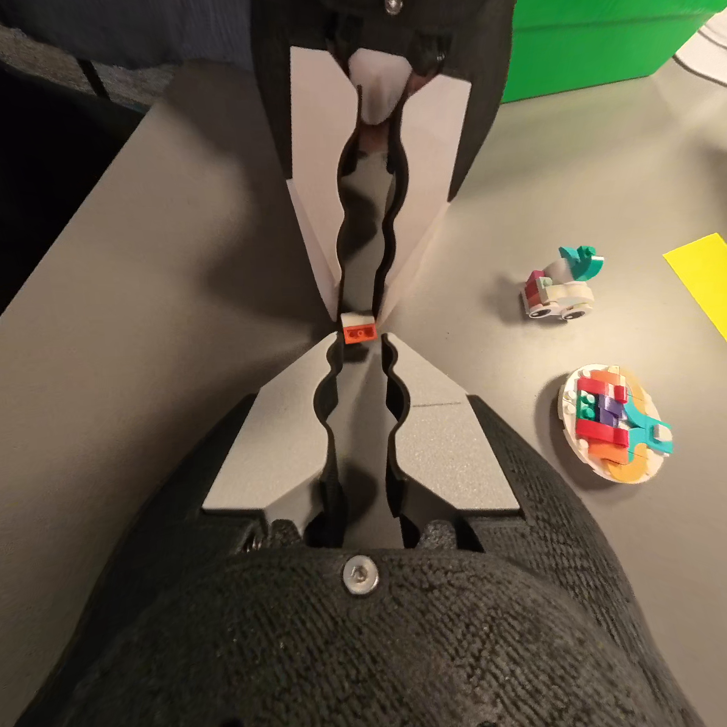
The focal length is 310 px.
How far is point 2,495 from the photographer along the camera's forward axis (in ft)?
0.364

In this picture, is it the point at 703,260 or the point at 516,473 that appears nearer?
the point at 516,473

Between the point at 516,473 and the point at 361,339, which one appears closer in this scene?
the point at 516,473

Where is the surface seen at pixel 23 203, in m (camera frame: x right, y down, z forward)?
(-0.253, -0.119, 0.227)

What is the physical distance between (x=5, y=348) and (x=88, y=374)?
0.033m

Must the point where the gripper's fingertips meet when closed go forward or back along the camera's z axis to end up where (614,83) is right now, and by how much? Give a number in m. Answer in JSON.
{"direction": "forward", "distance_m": 0.146}

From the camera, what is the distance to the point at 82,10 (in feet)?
0.575

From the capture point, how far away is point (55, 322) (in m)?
0.132

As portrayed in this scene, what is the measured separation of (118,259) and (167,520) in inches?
5.50

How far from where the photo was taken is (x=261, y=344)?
14.8 cm

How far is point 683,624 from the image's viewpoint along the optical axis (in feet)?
0.490

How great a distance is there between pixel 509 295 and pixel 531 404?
0.069m

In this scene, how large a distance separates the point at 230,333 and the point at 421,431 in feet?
0.352

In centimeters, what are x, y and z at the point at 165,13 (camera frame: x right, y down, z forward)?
(-11.3, -20.0, 17.5)

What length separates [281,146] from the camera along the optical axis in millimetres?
117

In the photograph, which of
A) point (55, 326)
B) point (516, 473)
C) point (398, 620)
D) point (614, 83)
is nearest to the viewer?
point (398, 620)

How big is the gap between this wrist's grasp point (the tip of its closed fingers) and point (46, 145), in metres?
0.323

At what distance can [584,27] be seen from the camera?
8.37 inches

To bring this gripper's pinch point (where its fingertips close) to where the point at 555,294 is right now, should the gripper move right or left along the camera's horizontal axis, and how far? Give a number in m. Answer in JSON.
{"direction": "right", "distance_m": 0.108}

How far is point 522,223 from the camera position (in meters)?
0.212

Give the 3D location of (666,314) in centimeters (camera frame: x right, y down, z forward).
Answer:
(21.4, -3.4, 21.5)

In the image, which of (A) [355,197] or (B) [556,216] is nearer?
(A) [355,197]

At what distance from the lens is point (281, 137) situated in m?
0.116

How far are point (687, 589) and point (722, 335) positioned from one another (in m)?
0.177

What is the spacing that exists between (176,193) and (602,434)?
25.5 centimetres

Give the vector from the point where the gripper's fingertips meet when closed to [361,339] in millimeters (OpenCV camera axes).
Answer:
(-1, 2, -4)

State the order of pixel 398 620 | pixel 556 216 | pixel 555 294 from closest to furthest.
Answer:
pixel 398 620
pixel 555 294
pixel 556 216
